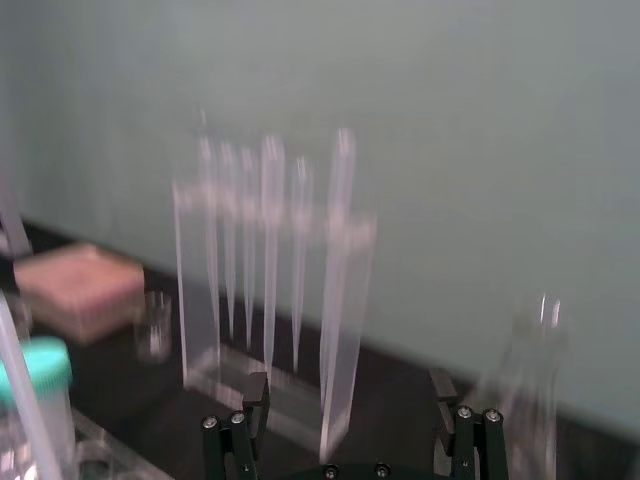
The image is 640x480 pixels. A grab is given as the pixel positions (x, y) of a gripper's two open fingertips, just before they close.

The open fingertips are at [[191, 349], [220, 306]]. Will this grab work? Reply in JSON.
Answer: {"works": false, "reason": "misses"}

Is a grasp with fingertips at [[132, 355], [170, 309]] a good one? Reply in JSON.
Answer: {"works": true}

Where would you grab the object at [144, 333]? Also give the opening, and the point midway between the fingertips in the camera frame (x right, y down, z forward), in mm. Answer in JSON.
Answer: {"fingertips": [[123, 337], [182, 326]], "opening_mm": 58, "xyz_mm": [-178, 89, 411]}

